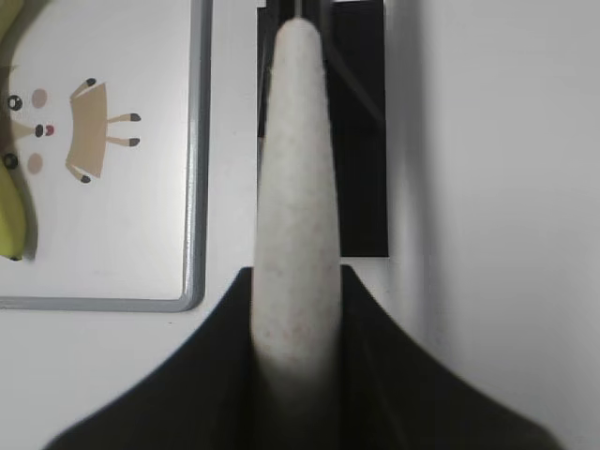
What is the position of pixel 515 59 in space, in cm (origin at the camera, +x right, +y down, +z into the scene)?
(12.3, -8.6, 26.8)

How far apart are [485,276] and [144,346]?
206mm

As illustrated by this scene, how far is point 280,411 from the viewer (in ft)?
0.270

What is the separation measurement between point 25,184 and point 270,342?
27.2cm

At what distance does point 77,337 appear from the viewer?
0.945 ft

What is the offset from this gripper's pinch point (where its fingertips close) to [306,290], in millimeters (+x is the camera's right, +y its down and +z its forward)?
(2, -10, -36)

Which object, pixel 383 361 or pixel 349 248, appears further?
pixel 349 248

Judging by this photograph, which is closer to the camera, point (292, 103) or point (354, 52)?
point (292, 103)

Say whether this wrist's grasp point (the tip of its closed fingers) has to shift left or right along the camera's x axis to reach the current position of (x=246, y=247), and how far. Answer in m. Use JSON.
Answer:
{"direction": "left", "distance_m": 0.033}

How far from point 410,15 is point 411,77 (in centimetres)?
3.8

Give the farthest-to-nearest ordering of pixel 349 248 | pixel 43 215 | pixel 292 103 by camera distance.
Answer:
1. pixel 43 215
2. pixel 349 248
3. pixel 292 103

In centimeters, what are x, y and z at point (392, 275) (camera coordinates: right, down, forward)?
(5.3, 3.9, 26.8)

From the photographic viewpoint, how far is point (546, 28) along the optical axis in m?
0.267

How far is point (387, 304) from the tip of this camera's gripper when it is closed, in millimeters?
158

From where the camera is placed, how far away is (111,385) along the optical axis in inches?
11.15

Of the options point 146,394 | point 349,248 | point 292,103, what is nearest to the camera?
point 146,394

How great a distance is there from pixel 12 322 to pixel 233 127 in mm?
187

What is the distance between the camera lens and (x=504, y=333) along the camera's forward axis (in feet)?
0.848

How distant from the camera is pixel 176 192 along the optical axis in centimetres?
28.1

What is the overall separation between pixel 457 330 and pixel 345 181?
106mm

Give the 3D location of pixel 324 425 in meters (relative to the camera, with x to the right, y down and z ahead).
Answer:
(0.004, 0.039, 0.084)

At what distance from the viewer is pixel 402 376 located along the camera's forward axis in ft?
0.236

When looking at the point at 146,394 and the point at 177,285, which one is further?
the point at 177,285

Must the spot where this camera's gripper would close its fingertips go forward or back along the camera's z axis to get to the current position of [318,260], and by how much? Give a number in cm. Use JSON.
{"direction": "back", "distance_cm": 3.4}

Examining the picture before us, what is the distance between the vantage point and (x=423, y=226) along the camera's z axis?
0.879 feet

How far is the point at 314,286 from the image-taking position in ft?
0.281

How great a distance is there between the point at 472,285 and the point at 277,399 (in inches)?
8.13
